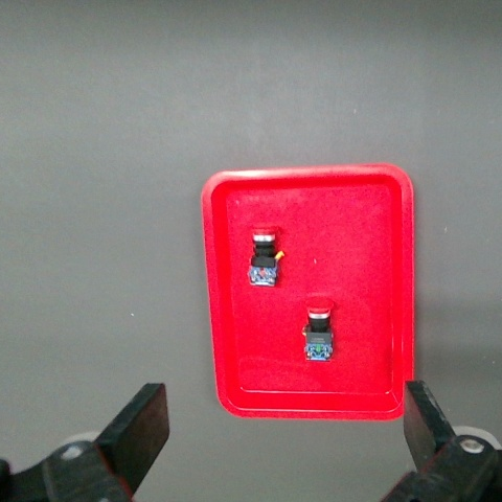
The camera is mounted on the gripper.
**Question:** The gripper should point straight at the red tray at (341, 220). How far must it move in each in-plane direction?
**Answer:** Right by 47 millimeters; up by 76 millimeters

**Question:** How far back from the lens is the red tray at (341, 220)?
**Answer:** About 526 millimeters

